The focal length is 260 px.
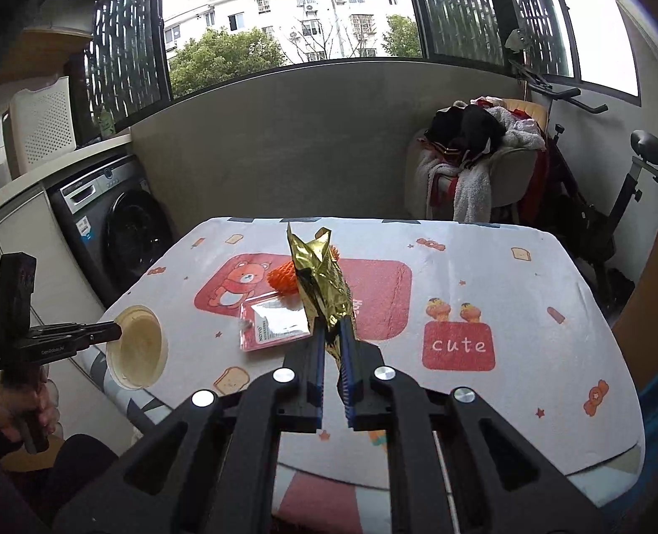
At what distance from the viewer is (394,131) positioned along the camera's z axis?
1.124 metres

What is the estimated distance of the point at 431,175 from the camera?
1004 mm

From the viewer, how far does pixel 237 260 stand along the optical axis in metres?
0.531

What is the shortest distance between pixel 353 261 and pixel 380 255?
0.169ft

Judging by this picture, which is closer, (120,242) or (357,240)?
(357,240)

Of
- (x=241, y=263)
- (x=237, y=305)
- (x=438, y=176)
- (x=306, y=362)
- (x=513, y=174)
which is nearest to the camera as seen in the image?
(x=306, y=362)

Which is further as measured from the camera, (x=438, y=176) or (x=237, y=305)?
(x=438, y=176)

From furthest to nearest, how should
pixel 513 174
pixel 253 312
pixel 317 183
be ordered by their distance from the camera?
pixel 317 183
pixel 513 174
pixel 253 312

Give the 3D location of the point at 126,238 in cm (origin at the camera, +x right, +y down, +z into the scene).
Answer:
(-88.5, -12.1, 86.6)

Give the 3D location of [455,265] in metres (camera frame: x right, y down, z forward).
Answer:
(0.217, -0.002, 0.405)

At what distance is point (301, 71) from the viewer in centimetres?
90.0

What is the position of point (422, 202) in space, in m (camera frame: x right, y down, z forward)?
(0.436, -0.303, 1.127)

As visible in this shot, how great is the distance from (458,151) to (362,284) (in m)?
0.776

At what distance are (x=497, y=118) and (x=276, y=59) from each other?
3.575 ft

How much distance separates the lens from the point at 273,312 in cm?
36.6

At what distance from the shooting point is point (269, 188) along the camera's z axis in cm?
120.5

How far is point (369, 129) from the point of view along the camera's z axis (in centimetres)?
110.6

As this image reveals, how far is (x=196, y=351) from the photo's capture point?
13.09 inches

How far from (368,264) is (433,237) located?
15.5cm

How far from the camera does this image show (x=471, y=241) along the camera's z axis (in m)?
0.456

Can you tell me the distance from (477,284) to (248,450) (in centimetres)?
40.1

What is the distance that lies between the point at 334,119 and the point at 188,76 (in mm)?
840

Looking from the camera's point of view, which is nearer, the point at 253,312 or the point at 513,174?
the point at 253,312
